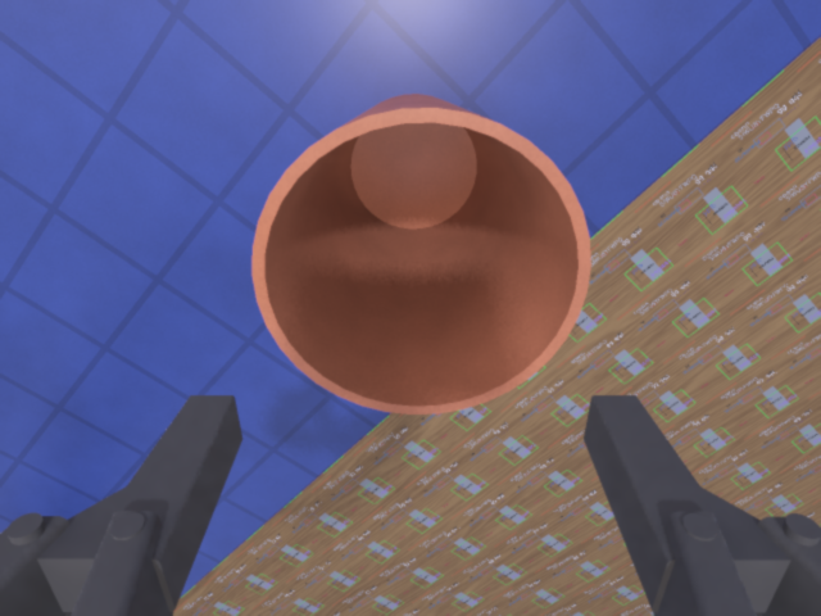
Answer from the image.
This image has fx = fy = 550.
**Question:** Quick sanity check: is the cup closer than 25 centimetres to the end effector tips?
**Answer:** yep

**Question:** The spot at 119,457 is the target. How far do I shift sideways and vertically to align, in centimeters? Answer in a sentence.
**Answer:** Lining up the fingers on the spot at 119,457 means moving them 16.3 centimetres left and 14.3 centimetres down.

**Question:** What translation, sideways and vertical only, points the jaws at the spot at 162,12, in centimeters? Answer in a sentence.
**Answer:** Pointing the fingers straight at the spot at 162,12 calls for a shift of 9.1 centimetres left and 7.5 centimetres up.

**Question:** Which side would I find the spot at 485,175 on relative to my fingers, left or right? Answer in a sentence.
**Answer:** Compared with the jaws, the spot at 485,175 is off to the right.

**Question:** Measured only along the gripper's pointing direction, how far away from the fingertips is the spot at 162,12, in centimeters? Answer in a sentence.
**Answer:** Along where the gripper points, the separation between its tips and the spot at 162,12 is 13.7 centimetres.

